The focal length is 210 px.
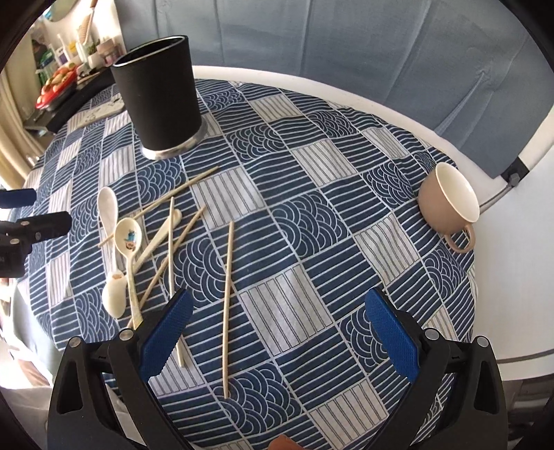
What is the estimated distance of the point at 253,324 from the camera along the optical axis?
194 millimetres

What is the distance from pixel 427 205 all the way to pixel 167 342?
0.316 m

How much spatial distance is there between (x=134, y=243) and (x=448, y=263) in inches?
16.40

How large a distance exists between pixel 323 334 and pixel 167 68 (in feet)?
1.112

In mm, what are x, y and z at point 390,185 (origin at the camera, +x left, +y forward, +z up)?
(-166, 274, 64)

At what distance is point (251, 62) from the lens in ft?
1.256

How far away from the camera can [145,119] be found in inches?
8.39

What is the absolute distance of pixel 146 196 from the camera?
245 mm

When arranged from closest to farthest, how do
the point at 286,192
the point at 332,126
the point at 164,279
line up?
the point at 164,279 < the point at 286,192 < the point at 332,126

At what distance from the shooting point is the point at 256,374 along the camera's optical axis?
0.173 meters

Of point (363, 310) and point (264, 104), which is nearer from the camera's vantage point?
point (363, 310)

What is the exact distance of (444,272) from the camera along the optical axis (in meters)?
0.223

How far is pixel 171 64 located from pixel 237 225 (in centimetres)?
21.2

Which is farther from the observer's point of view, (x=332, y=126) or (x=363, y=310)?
(x=332, y=126)

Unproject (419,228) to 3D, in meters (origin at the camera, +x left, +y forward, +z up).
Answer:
(-0.199, 0.248, 0.001)

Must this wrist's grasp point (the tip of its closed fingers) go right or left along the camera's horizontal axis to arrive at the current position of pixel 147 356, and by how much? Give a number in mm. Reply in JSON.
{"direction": "left", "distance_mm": 49}

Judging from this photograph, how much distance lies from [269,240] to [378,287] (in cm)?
13.4

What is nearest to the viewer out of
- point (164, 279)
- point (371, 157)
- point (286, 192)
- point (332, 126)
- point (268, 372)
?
point (268, 372)

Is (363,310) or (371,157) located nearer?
(363,310)

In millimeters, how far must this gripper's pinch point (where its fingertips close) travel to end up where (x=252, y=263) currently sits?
94

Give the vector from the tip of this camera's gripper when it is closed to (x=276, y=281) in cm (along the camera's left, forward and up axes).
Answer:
(0.1, 8.5, -1.7)

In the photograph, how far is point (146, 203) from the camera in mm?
242

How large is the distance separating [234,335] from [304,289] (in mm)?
85

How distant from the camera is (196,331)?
7.28 inches

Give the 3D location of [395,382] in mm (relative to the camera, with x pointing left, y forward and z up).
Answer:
(-137, 168, -175)

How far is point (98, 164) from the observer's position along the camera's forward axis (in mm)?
267

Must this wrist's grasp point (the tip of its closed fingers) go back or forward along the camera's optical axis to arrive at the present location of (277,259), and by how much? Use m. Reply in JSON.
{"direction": "forward", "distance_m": 0.094}
